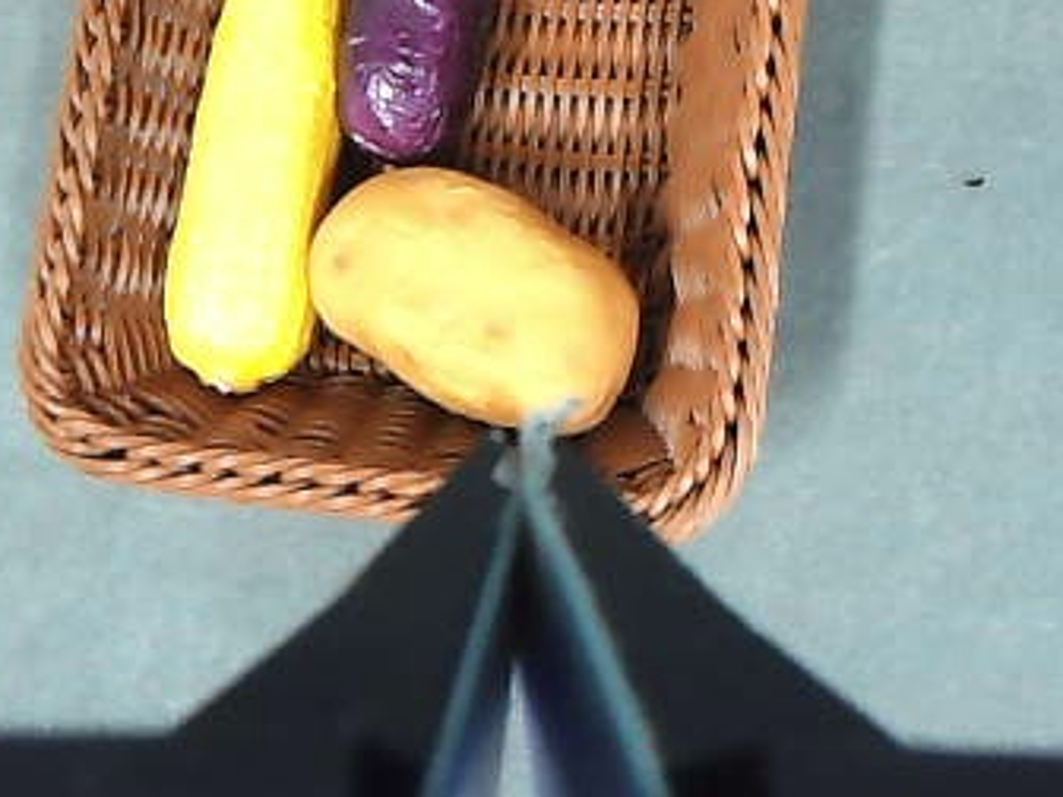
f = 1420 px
Input: Sliding the corn away from the potato? Push it left or right, as the camera sees it?
Output: Left
Input: A person stands in front of the camera, facing it. Which of their hands, left or right, is farther from the corn?
Output: Left
Input: Using top-left origin pixel coordinates, which of the corn or the potato has the maximum vertical coordinate?
Output: The potato
